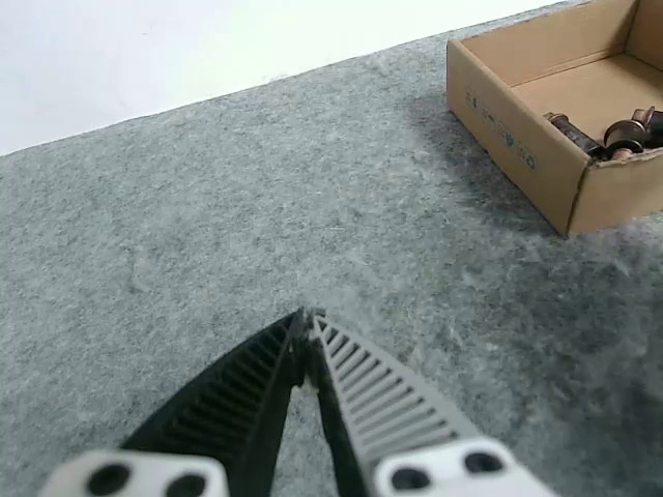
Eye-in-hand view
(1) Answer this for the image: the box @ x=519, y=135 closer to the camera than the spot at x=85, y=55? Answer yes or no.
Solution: yes
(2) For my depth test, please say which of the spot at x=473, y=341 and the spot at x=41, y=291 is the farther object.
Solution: spot at x=41, y=291
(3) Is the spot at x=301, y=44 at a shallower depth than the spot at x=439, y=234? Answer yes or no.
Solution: no
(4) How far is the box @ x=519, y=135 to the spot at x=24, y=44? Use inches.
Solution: 16
